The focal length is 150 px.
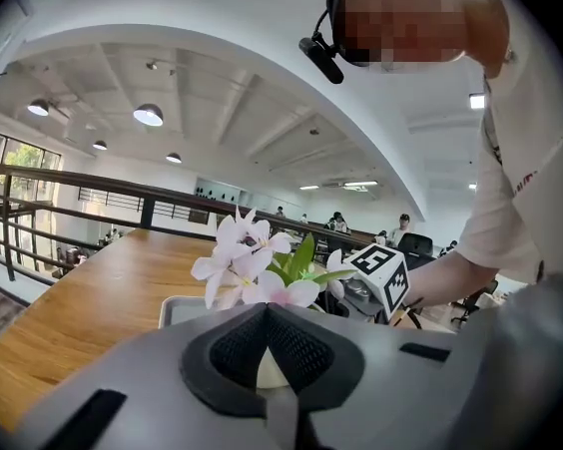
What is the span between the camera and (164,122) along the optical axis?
3.619m

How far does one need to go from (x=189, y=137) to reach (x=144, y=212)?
604.2 cm

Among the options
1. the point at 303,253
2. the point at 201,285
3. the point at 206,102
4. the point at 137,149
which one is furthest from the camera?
the point at 137,149

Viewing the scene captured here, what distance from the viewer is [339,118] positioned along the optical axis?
4.405 ft

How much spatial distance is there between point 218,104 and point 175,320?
15.856 feet

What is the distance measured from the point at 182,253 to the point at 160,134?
21.530ft

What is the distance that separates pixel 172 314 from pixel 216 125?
5624 millimetres

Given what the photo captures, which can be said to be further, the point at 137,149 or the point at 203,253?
the point at 137,149

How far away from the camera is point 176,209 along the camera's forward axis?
523.0 centimetres

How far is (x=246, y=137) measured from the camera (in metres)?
4.768

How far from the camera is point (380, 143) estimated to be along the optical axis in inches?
67.20

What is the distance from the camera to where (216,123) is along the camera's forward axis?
4.093 metres

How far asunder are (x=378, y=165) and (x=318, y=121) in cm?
206.1

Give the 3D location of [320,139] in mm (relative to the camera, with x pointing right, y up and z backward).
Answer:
(1128, 2397, -3888)

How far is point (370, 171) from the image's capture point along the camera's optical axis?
15.090ft

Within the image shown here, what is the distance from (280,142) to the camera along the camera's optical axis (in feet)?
14.869

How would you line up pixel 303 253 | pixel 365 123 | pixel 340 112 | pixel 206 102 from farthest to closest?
pixel 206 102 > pixel 365 123 > pixel 340 112 > pixel 303 253

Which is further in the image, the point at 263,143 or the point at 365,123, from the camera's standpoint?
the point at 263,143

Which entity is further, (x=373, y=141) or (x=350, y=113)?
(x=373, y=141)

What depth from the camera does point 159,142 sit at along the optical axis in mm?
4196

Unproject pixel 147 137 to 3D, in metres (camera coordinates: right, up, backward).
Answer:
(-4.854, 3.342, -3.883)

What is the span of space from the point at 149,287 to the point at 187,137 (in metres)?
6.676

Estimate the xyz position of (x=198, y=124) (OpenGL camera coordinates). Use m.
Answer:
(-2.707, 3.427, -4.078)
